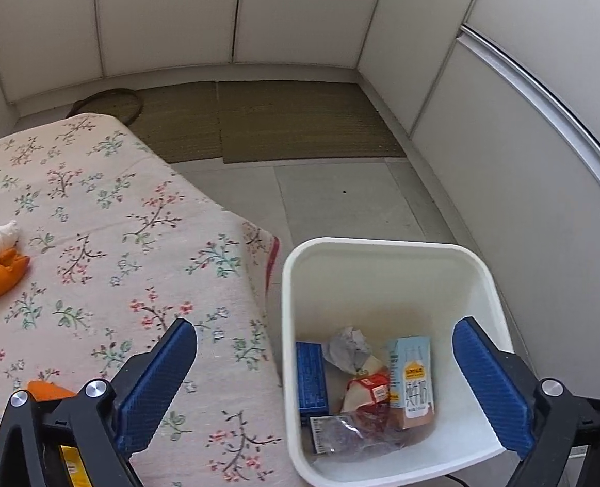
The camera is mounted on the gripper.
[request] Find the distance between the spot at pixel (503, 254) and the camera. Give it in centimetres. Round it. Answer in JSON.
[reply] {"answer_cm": 49}
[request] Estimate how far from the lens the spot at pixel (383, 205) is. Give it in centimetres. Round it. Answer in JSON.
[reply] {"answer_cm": 71}
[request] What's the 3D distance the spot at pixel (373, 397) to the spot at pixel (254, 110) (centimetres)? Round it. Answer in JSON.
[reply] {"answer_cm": 77}
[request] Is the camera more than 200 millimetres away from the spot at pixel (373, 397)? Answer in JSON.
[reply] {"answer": true}
